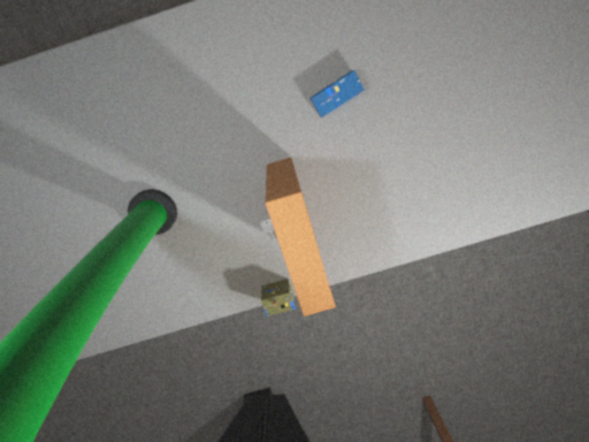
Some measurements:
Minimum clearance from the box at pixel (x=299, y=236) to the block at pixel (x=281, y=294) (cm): 7
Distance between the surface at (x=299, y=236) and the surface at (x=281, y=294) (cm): 28
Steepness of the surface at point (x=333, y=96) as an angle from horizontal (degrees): 0
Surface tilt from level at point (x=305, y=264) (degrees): 0
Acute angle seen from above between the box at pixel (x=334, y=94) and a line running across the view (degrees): 32
